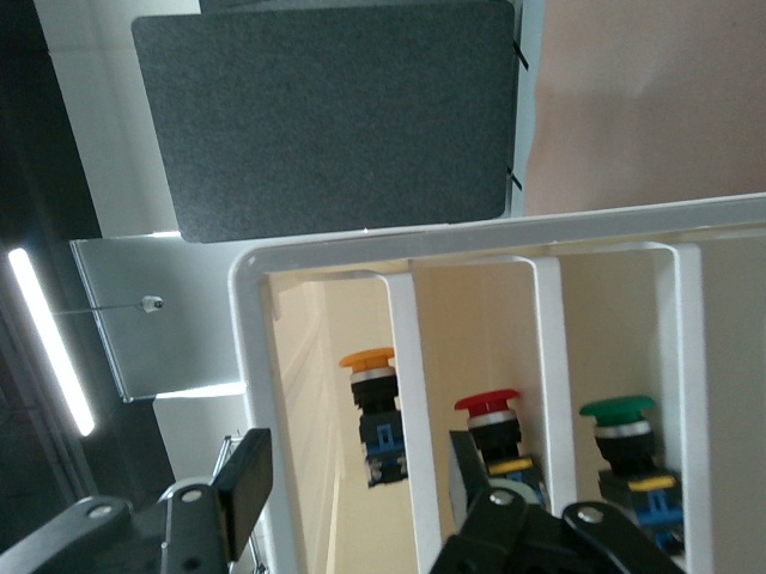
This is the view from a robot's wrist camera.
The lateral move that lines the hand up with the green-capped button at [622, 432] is thirteen centimetres to the right.
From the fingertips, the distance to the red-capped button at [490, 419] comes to twelve centimetres.
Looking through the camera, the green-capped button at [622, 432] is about twenty-four centimetres away.
